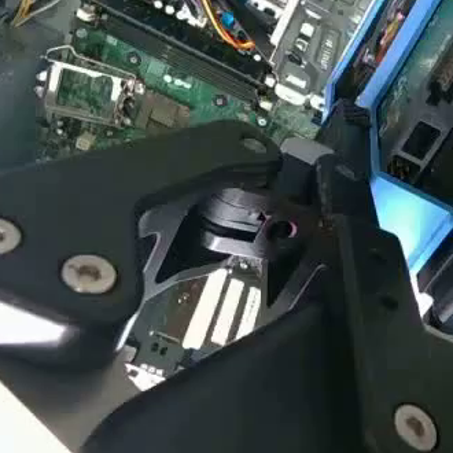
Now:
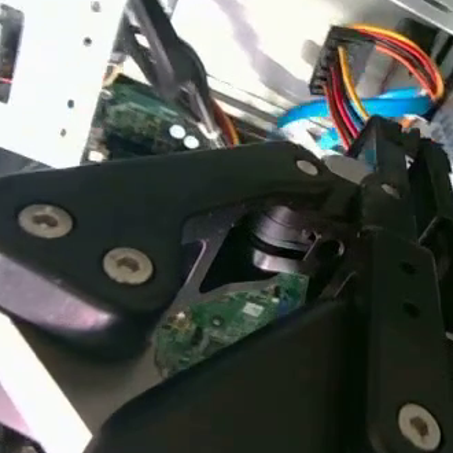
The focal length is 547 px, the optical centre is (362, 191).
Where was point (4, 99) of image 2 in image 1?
out of view
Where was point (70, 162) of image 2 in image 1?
out of view
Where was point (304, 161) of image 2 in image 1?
on the gripper
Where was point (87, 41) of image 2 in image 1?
out of view
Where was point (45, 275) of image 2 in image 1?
on the gripper
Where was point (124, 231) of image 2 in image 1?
on the gripper
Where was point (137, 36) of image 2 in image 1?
out of view
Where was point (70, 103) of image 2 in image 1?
out of view
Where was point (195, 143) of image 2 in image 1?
out of view
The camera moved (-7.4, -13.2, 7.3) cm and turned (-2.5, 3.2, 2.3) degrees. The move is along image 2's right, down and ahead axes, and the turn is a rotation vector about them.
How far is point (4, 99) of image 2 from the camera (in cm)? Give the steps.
Match in image 1: out of view, so can't triangulate
Depth by eye ≈ 15.0 cm
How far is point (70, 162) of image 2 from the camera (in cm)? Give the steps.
Match in image 1: out of view, so can't triangulate
Depth by eye ≈ 16.2 cm
